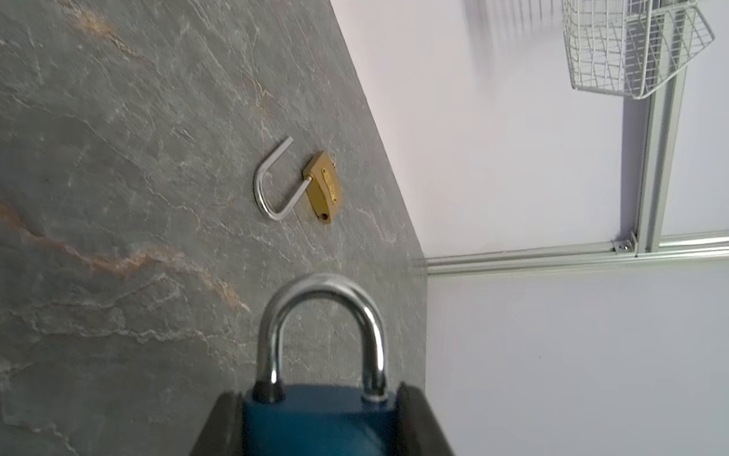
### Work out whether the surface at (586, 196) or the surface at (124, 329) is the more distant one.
surface at (586, 196)

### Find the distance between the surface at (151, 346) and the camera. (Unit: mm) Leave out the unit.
191

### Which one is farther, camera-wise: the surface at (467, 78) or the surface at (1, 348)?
surface at (467, 78)

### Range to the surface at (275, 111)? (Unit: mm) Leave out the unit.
333

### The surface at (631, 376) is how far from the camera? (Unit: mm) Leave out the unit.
708

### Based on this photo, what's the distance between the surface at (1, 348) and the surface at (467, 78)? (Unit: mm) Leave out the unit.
611

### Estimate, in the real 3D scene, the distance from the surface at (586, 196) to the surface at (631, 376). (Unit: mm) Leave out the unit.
279

